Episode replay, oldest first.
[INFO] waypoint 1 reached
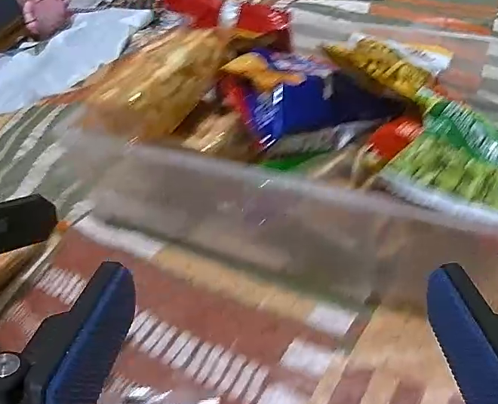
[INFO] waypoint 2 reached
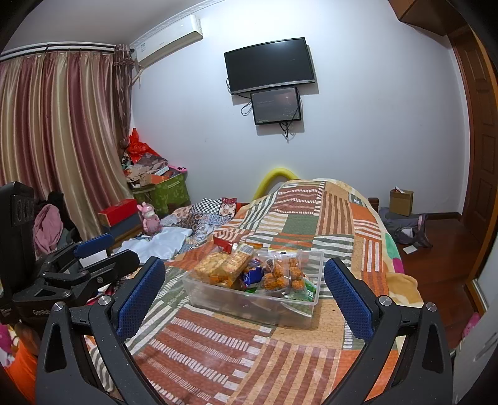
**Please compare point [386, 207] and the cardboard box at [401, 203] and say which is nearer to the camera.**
the cardboard box at [401, 203]

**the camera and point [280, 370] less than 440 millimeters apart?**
yes

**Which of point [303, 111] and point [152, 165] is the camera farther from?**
point [152, 165]

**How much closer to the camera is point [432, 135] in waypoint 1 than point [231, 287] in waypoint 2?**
146 millimeters

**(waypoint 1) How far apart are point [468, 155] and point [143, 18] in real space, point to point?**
about 903 millimeters

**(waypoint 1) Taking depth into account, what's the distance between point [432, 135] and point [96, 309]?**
about 138 millimeters

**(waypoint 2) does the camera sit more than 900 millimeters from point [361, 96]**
yes

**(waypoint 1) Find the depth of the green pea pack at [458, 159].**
about 165 millimeters

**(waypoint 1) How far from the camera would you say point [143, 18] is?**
about 927 millimeters

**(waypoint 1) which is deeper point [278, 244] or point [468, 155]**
point [278, 244]

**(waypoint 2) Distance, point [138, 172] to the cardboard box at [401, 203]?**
about 2455 millimeters

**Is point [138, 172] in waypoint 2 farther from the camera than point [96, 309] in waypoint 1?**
yes

